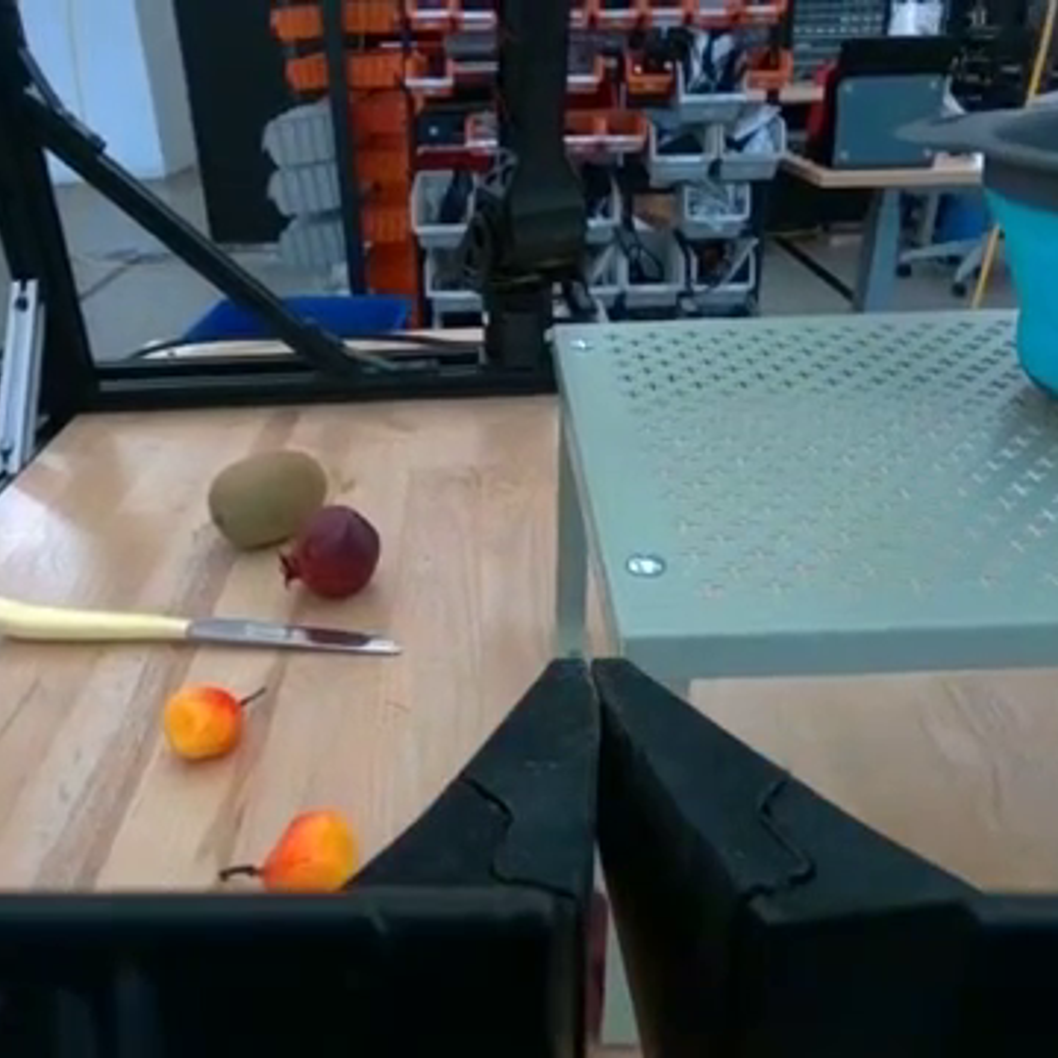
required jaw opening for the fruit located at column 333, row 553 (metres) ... 0.041
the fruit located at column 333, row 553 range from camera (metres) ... 0.490
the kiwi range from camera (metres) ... 0.542
